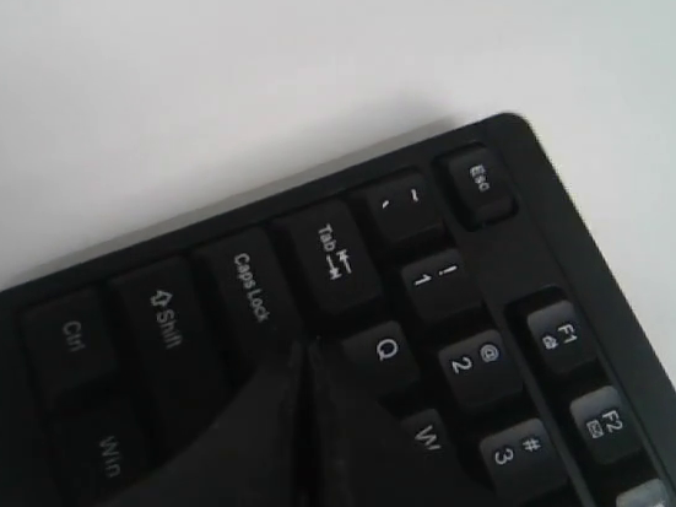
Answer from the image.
Robot self-check: advance 10 mm in gripper direction; still short of the keyboard seen at column 442, row 258?
Answer:
Yes.
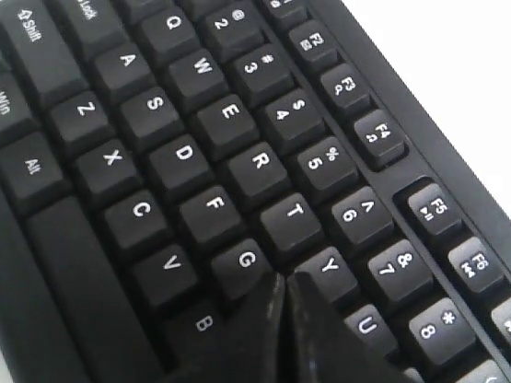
Robot self-check: advance 16 mm in gripper direction; still short of the keyboard seen at column 189, row 147?
Answer:
Yes.
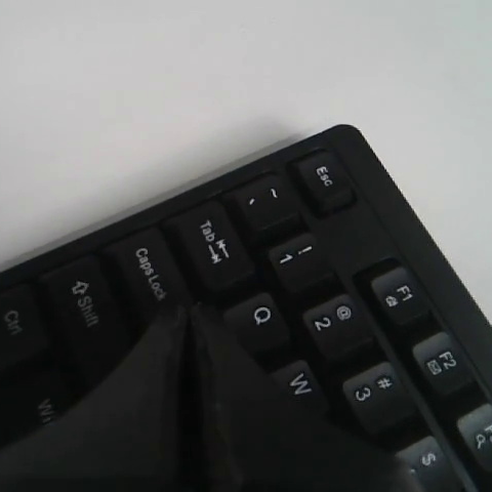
Robot self-check: advance 8.8 mm in gripper direction; still short of the keyboard seen at column 323, row 272?
Answer:
Yes.
